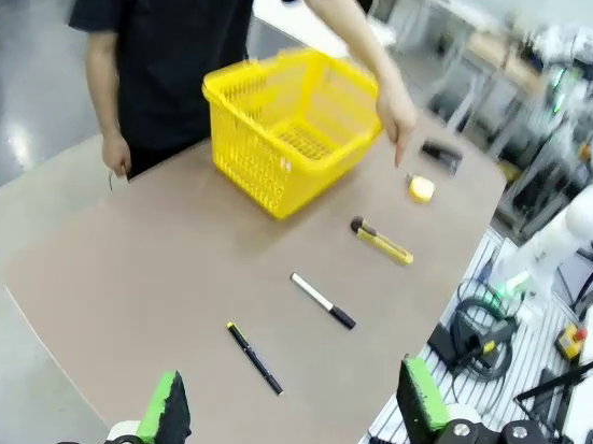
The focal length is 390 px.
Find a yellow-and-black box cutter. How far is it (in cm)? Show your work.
Location: (381, 240)
Opposite edges: (352, 221), (410, 264)
Span in pixels = √((410 - 352)² + (264 - 221)²) = 72 px
Actual span ≈ 14.4 cm
Distance from the camera = focal length × actual span / span in pixels = 390 × 14.4 / 72 = 78.0 cm
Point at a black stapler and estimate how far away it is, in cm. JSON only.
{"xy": [443, 154], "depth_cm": 94.5}
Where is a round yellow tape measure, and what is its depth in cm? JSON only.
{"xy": [421, 187], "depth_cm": 84.9}
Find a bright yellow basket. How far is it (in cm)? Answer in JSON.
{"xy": [288, 126], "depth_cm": 87.4}
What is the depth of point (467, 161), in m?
1.015
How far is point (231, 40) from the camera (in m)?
0.803
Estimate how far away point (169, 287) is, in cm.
59.8
